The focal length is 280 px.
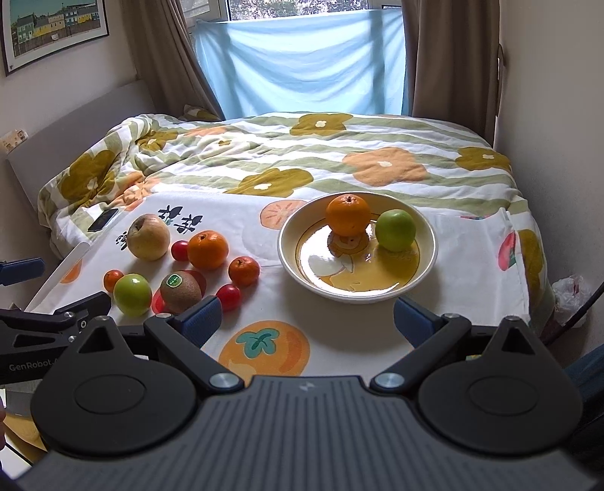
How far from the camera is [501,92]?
101.3 cm

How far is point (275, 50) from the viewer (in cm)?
142.5

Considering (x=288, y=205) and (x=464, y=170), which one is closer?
(x=288, y=205)

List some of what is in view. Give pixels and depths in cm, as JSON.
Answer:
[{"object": "bowl", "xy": [423, 261], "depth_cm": 32.3}]

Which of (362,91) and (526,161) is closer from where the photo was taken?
(526,161)

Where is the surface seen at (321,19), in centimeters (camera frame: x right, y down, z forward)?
(8.8, -120.3, 125.3)

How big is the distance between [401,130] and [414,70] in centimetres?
47.5

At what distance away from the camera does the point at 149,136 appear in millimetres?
1319

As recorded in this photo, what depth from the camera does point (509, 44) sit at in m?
0.804

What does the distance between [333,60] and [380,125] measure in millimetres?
603

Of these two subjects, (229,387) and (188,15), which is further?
(188,15)

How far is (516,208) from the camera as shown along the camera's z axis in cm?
62.6

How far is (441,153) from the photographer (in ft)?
3.102

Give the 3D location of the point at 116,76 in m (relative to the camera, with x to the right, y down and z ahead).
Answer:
(-1.217, -1.008, 1.294)

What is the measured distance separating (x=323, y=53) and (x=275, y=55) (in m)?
0.292

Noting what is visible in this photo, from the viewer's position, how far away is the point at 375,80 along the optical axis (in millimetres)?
1425

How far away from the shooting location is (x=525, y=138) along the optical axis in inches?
34.16

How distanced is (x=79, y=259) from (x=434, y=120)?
1.484 metres
